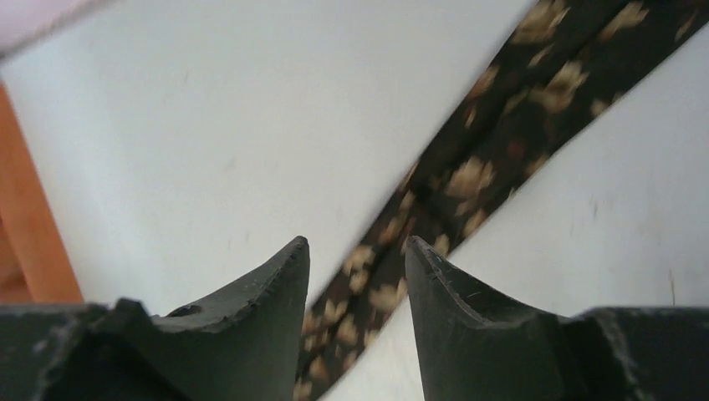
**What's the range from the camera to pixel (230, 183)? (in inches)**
Close to 13.6 in.

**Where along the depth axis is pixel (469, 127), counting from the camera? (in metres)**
Approximately 0.253 m.

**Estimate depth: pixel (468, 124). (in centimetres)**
That's 25.3 cm.

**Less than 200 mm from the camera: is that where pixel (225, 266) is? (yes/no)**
no

